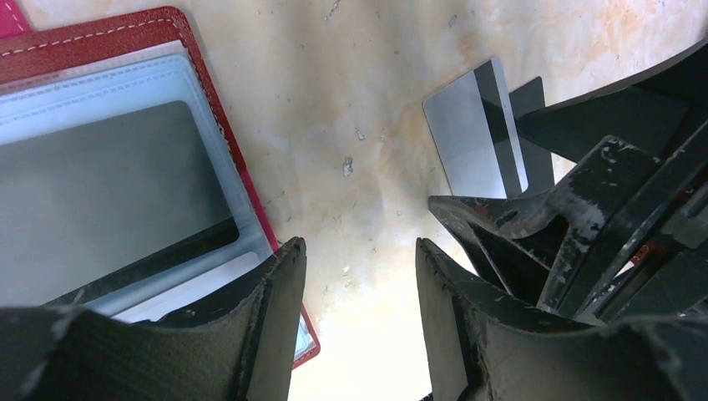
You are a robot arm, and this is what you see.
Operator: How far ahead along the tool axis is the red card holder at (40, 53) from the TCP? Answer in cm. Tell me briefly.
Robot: Close to 2.0 centimetres.
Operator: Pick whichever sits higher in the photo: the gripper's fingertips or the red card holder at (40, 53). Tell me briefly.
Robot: In the photo, the red card holder at (40, 53) appears higher than the gripper's fingertips.
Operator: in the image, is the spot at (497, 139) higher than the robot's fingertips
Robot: Yes.
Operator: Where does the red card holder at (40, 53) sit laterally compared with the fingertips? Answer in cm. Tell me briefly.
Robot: Estimate: 9.5 centimetres left.
